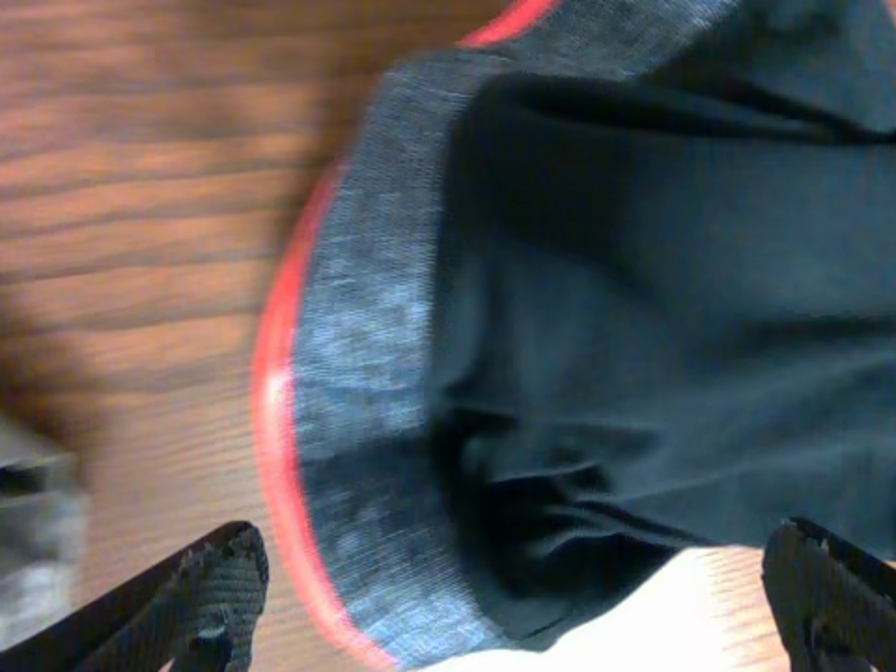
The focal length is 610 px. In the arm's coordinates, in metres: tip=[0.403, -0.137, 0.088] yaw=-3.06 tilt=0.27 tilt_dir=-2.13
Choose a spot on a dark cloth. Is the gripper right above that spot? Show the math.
Dark cloth: at (689, 409)
Going straight down, the gripper lands at: (465, 380)
Offset right in the image ≈ 0.068 m
Offset up in the image ≈ -0.010 m
Image right, in the arm's axes = (cos(yaw), sin(yaw)) = (cos(-3.06), sin(-3.06)) = (-0.997, -0.082)
Image up, in the arm's axes = (-sin(yaw), cos(yaw)) = (0.082, -0.997)
Move = offset right · image right + offset up · image up = 0.068 · (-0.997, -0.082) + (-0.010) · (0.082, -0.997) = (-0.069, 0.004) m
Goal = tip + move = (0.403, -0.137) + (-0.069, 0.004) = (0.334, -0.133) m
Distance to move = √((-0.069)² + 0.004²) = 0.069 m
Lined up (within 0.02 m)? 0.069 ≥ 0.02, so no
